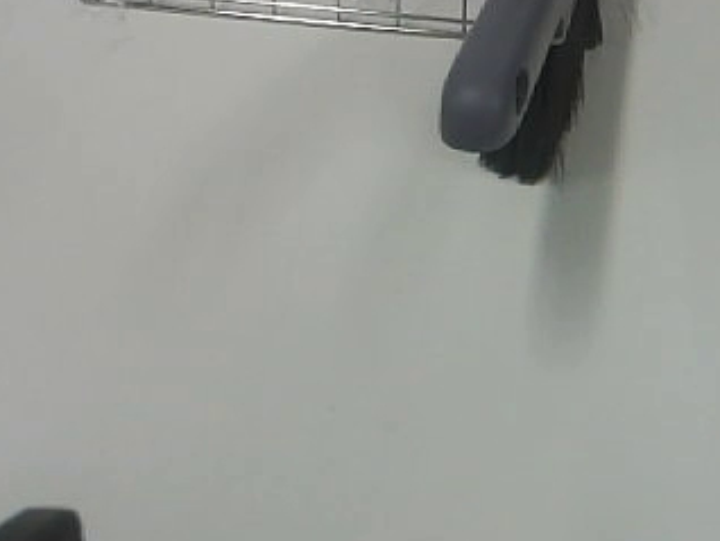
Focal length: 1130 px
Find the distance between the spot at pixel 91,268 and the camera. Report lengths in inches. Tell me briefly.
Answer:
Its depth is about 20.7 inches.
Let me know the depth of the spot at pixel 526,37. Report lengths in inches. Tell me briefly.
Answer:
16.4 inches.
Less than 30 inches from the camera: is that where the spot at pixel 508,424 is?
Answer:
yes
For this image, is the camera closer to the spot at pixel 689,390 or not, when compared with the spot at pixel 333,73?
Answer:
yes
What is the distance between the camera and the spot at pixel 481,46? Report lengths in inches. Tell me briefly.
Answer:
About 16.0 inches from the camera.
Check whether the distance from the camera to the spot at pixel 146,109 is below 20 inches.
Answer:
no
